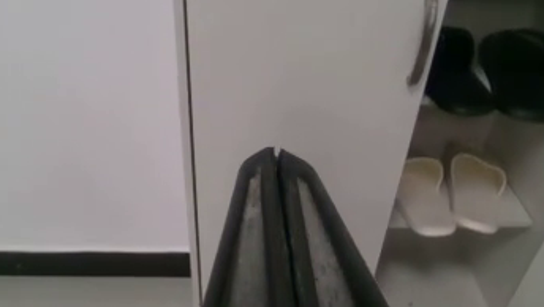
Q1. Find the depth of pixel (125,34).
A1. 83.1 cm

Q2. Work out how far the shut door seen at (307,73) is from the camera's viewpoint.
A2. 56.6 cm

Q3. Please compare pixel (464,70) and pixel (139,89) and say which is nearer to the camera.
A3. pixel (464,70)

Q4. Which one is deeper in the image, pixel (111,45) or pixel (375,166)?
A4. pixel (111,45)

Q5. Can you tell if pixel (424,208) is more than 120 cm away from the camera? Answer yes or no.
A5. no

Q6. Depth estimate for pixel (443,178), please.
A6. 90.7 cm

